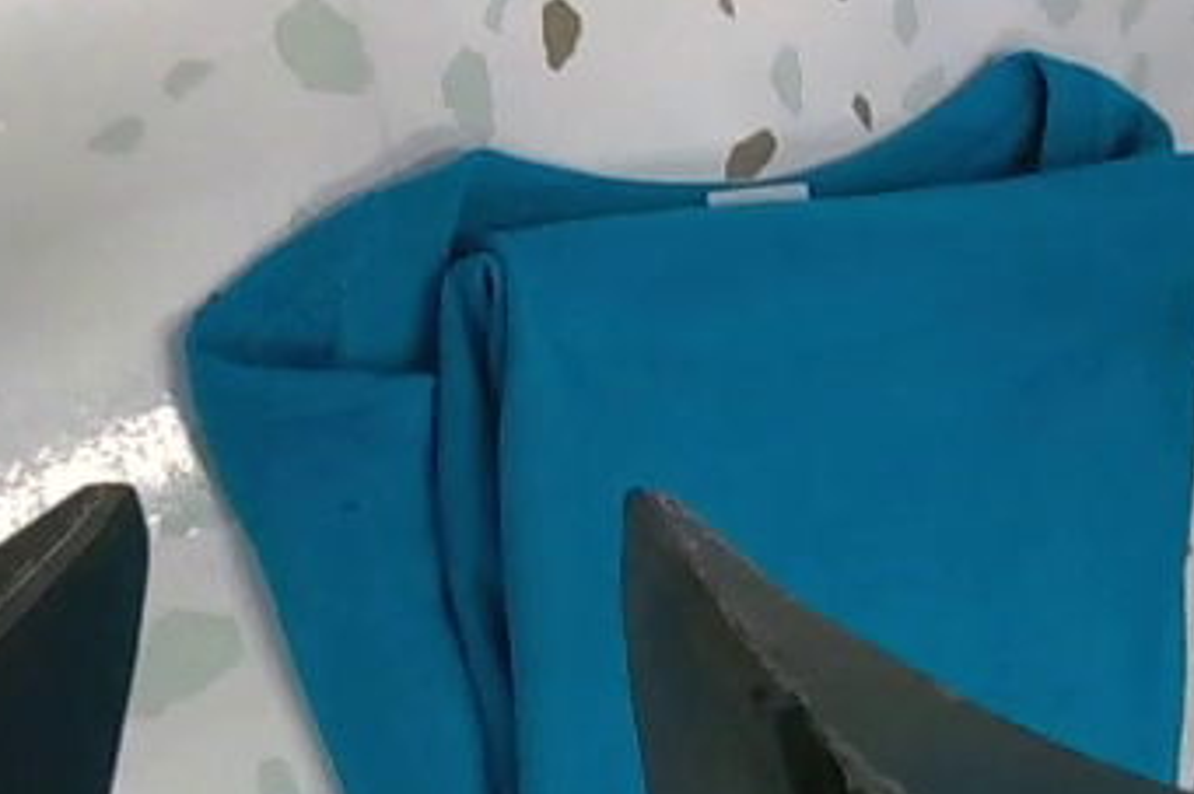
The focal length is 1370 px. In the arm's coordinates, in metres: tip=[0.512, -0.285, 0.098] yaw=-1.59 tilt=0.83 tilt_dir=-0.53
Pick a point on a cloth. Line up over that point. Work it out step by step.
Cloth: at (915, 379)
Going straight down, the gripper lands at: (157, 377)
Error right in the picture ≈ 0.147 m
Error up in the picture ≈ -0.010 m
Picture right, in the arm's axes = (cos(yaw), sin(yaw)) = (cos(-1.59), sin(-1.59)) = (-0.019, -1.000)
Picture up, in the arm's axes = (-sin(yaw), cos(yaw)) = (1.000, -0.019)
Move = error right * picture right + error up * picture up = 0.147 * (-0.019, -1.000) + (-0.010) * (1.000, -0.019) = (-0.013, -0.147) m
New position = tip + move = (0.512, -0.285) + (-0.013, -0.147) = (0.499, -0.432) m
Length of the move = sqrt((-0.013)^2 + (-0.147)^2) = 0.148 m
Lined up before moving (within 0.02 m)? 0.148 >= 0.02, so no
